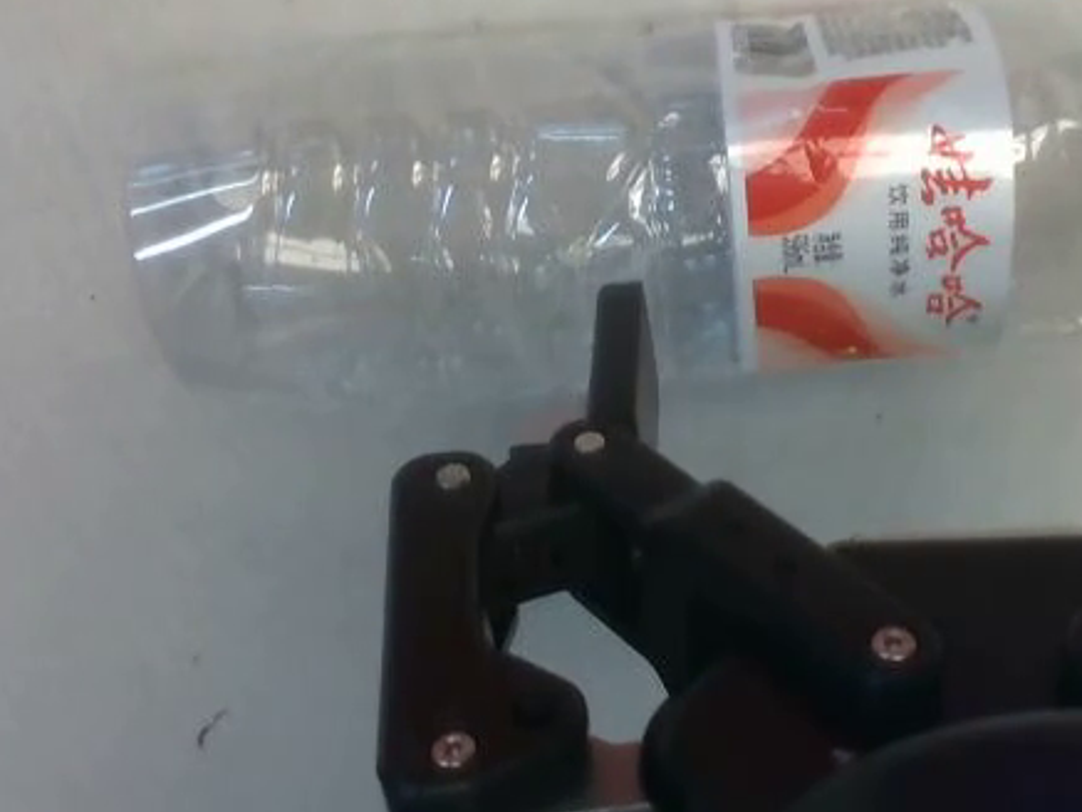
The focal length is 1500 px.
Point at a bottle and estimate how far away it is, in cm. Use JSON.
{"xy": [895, 177], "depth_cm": 25.5}
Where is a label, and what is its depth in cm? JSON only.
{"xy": [867, 112], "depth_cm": 25.4}
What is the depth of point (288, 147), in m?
0.255
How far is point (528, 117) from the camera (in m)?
0.258
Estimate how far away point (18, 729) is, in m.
0.402
